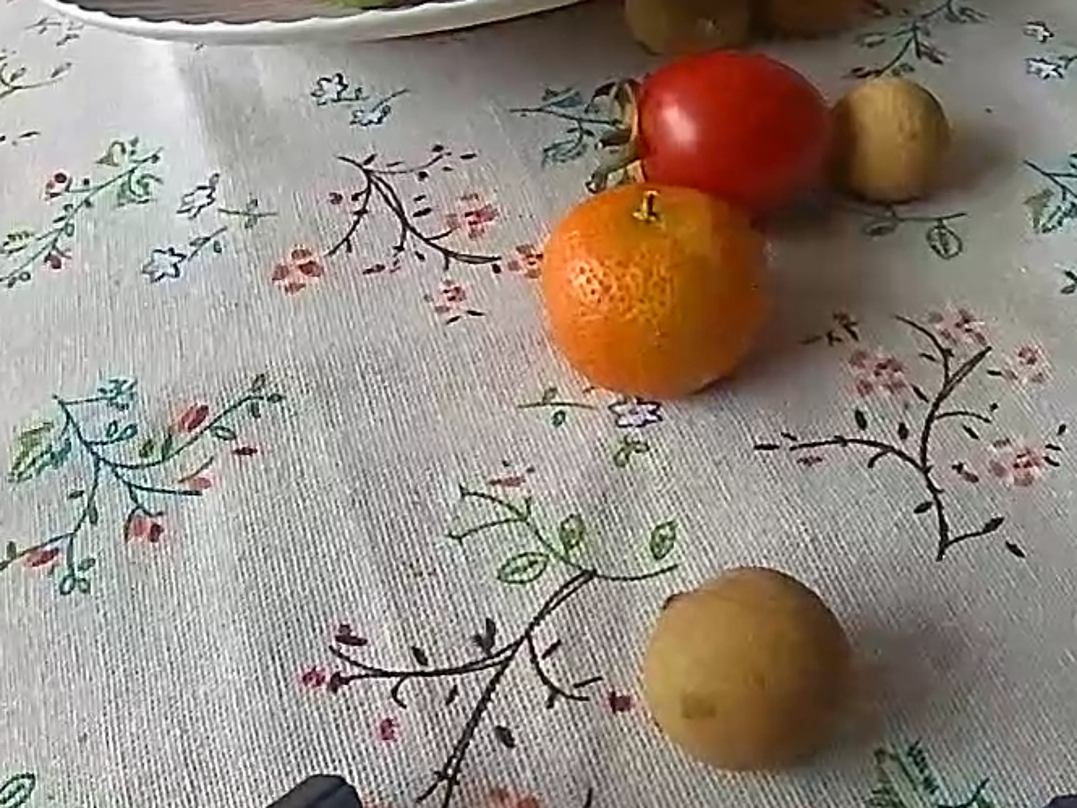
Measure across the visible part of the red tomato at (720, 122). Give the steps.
Real span: about 3.6 cm
Endpoints: (638, 98), (828, 154)
Span in the image = sqrt((828 - 638)^2 + (154 - 98)^2) = 198 px
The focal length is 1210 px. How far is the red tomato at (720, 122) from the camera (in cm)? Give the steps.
Depth = focal length * real span / span in the image = 1210 * 3.6 / 198 = 22.0 cm
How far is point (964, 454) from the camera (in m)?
0.195
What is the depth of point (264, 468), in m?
0.189
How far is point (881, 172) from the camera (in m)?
0.221
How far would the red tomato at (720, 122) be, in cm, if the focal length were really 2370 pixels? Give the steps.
Depth = focal length * real span / span in the image = 2370 * 3.6 / 198 = 43.1 cm
